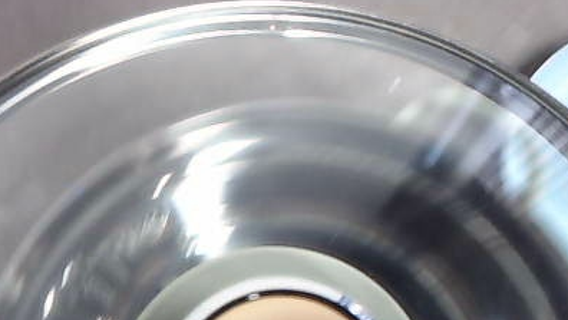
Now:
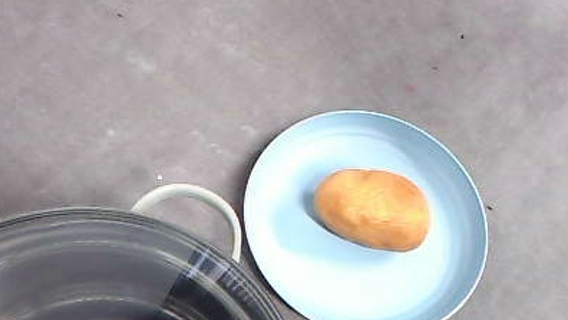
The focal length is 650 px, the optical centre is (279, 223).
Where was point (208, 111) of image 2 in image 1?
[466, 4]
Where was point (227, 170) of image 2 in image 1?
hidden
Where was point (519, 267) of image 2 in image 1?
out of view
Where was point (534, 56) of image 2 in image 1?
out of view
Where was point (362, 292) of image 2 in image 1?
out of view
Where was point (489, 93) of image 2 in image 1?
out of view
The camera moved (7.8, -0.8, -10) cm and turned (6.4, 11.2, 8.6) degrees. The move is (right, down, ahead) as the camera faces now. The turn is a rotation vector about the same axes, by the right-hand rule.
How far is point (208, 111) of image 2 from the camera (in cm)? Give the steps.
Match in image 1: (466, 4)
Lens distortion: small
Without the rotation = (466, 4) rotated by (-6.4, -11.2, -8.6) degrees = (304, 73)
Parallax in x = 304 - 208 = 96 px
Pixels from centre = 304 - 279 = 25 px
Depth = (focal length * move right - pixels from centre * move ahead) / parallax = (650 * 7.8 - 25 * (-10)) / 96 = (5070 - (-250)) / 96 = 5320 / 96 = 55.4 cm
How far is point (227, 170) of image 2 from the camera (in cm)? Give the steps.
Match in image 1: hidden, so can't triangulate
Depth ~ 54.1 cm
